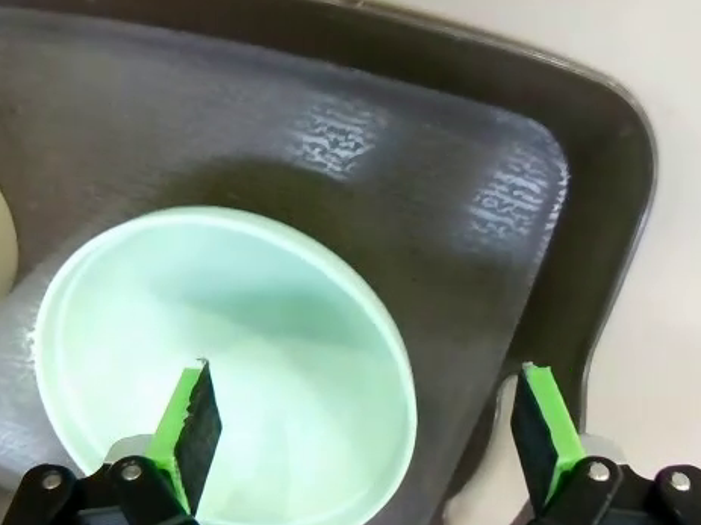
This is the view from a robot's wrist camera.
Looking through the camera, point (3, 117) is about 17.7 centimeters away.
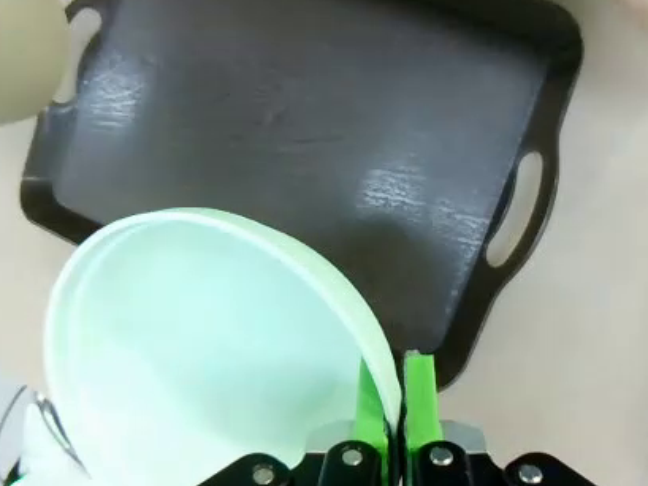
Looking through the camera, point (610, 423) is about 37.9 centimeters away.
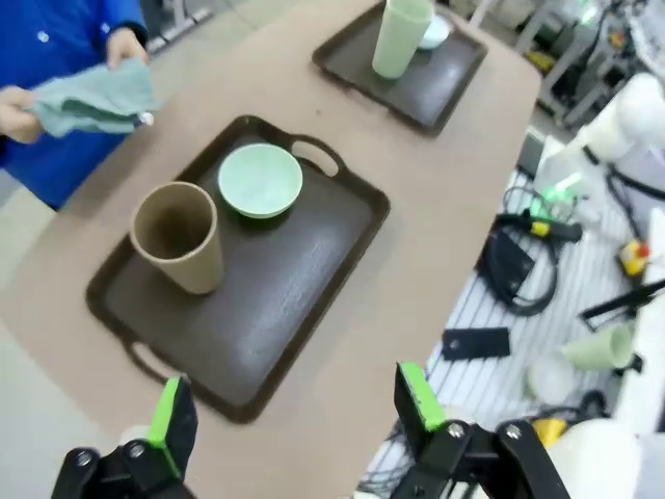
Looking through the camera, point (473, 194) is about 62.0 centimeters away.
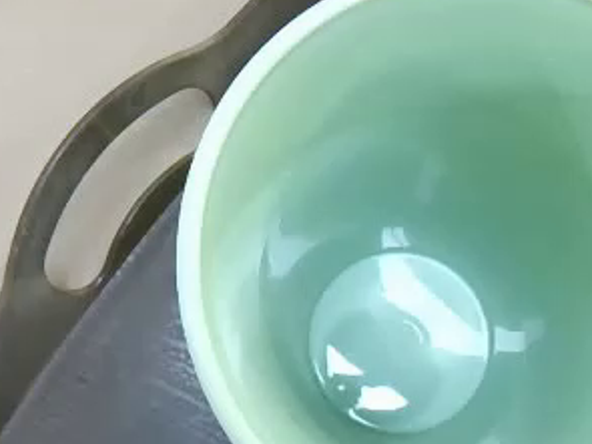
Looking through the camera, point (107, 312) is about 25.4 centimeters away.
